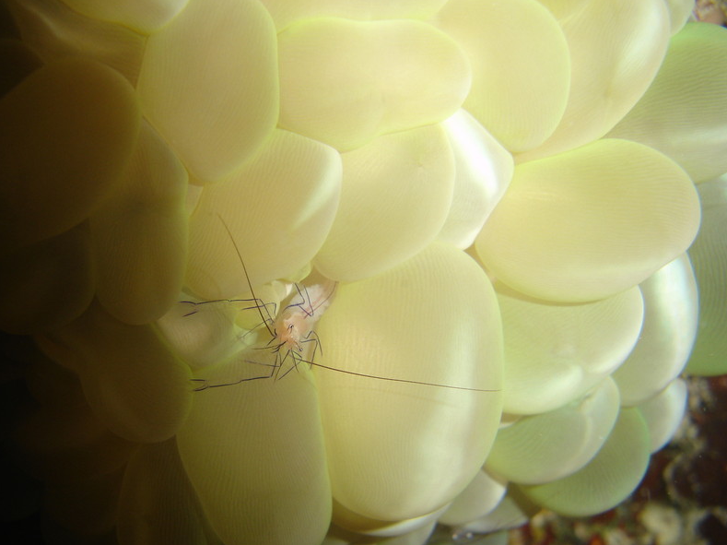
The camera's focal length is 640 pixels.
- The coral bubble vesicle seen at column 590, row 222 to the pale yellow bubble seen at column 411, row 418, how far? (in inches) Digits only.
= 1.0
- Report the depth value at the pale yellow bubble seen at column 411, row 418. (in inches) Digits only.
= 2.3
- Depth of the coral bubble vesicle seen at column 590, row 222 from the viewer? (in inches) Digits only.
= 2.5
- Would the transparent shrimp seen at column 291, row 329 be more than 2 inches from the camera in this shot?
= Yes.
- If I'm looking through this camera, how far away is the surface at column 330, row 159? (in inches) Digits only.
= 2.2
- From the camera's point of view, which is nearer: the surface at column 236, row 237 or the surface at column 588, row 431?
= surface at column 236, row 237
